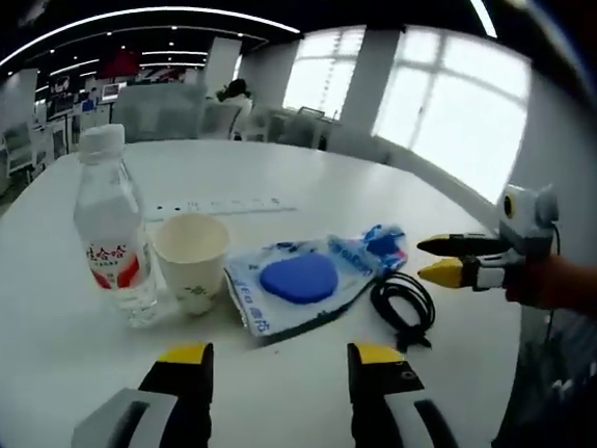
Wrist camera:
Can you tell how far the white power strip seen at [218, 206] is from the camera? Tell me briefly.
Close to 0.388 m.
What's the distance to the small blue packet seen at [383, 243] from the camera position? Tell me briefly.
Approximately 0.350 m.
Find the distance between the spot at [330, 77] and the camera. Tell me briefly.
About 3.163 m.
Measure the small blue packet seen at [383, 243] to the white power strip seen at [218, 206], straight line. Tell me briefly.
Just about 0.300 m.
